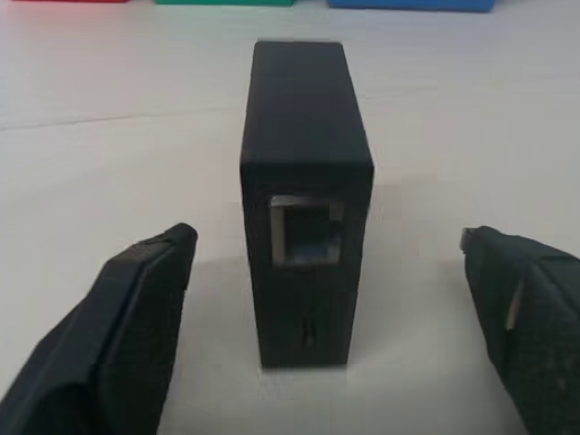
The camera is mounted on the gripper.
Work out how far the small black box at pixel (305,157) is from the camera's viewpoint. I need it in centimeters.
Looks like 7 centimeters.
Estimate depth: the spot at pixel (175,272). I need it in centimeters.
Roughly 9 centimeters from the viewpoint.
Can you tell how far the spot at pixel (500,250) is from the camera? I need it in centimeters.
The camera is 8 centimeters from the spot at pixel (500,250).
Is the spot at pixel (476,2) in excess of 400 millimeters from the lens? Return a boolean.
False
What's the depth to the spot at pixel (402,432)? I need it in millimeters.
84 millimeters.
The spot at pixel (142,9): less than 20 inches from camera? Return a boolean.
True
